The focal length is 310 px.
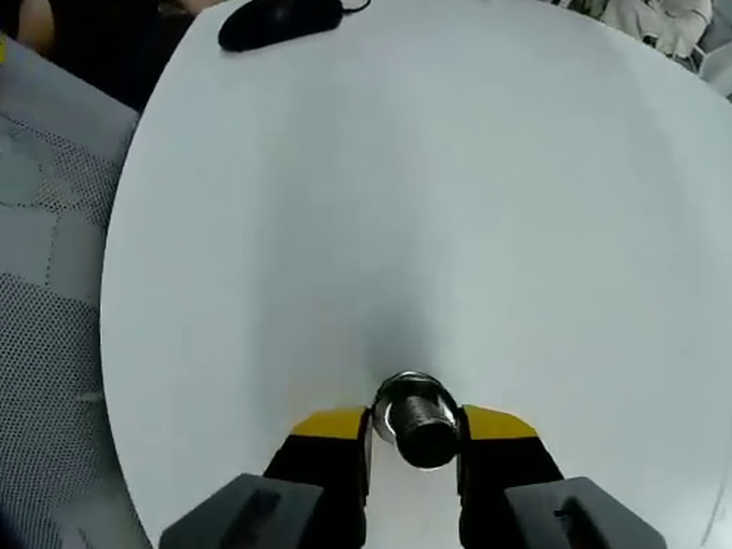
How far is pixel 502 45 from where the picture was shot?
205 mm

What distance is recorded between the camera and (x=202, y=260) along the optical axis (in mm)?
169

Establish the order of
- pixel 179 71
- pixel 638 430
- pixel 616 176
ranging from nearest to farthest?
pixel 638 430
pixel 616 176
pixel 179 71

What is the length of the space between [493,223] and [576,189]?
0.075 metres

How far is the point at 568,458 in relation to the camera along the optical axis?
0.446 ft

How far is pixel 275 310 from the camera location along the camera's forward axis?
162 millimetres

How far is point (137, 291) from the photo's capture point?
167 millimetres

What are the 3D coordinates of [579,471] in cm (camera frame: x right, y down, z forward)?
(13.0, 12.7, 13.3)

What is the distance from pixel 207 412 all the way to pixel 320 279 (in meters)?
0.104

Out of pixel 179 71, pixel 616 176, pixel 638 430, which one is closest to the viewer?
pixel 638 430

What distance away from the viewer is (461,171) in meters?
0.176

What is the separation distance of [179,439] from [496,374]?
0.192 metres

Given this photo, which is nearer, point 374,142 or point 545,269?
point 545,269

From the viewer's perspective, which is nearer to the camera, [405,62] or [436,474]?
[436,474]

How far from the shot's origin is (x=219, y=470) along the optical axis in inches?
5.62

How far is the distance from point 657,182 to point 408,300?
0.819ft

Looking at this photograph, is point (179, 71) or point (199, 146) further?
point (179, 71)

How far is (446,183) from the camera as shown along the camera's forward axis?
174 mm

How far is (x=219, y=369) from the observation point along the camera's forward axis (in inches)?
6.13

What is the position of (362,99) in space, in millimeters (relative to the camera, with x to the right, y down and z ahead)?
(-5, -119, 190)

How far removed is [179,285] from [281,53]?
0.643 ft

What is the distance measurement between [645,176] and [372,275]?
246 millimetres

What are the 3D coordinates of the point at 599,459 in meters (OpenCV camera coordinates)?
(0.148, 0.124, 0.133)
